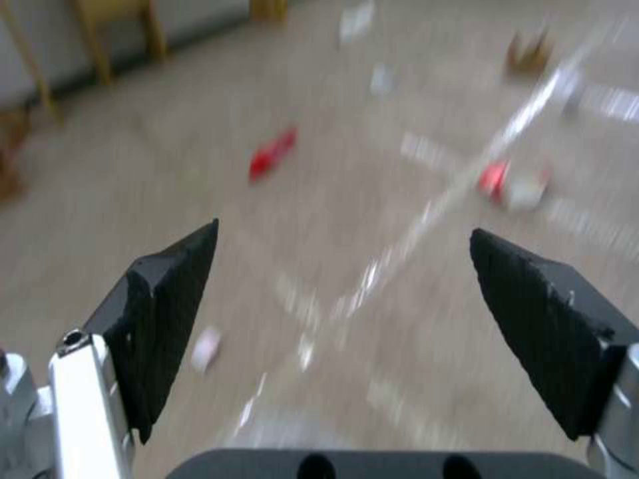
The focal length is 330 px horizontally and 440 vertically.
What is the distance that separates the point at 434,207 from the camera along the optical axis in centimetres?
80.7

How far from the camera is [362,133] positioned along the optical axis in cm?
105.9

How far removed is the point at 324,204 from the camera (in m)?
0.865

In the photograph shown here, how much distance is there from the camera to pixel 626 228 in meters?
0.695

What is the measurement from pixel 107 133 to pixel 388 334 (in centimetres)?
128.2

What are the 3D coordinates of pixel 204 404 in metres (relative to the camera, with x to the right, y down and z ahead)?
(-0.205, 0.222, 0.566)

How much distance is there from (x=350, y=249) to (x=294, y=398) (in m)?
0.296

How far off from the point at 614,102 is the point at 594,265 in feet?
2.007

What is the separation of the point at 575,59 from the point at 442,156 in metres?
0.721

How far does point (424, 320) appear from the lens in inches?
24.39

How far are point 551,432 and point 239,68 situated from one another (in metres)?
1.540

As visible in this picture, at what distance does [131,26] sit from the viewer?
1907 millimetres

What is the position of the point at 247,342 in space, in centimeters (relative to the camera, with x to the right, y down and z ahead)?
(-14.1, 15.5, 63.2)

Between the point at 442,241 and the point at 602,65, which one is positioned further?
the point at 602,65

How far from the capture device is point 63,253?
86.5 cm

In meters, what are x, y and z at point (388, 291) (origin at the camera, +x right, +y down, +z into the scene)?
(0.141, 0.084, 0.670)

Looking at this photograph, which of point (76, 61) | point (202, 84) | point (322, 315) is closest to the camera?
point (322, 315)

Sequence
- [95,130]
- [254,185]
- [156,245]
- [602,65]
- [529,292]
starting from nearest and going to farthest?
1. [529,292]
2. [156,245]
3. [254,185]
4. [602,65]
5. [95,130]

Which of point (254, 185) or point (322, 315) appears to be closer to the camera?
point (322, 315)

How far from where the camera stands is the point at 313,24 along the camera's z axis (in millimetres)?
1840

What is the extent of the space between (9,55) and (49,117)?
17.43 inches

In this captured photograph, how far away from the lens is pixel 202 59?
169.3 cm

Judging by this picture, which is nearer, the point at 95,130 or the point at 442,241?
the point at 442,241
